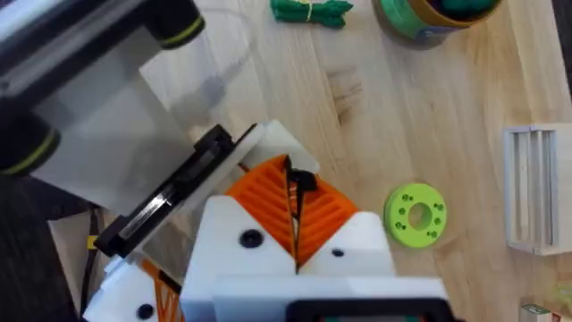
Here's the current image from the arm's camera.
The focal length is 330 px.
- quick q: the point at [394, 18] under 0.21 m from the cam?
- No.
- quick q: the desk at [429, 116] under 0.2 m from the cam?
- No.
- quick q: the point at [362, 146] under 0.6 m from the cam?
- Yes.
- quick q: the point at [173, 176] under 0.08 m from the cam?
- No.
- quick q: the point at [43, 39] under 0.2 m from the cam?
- Yes.
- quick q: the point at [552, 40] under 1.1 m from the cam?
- Yes.
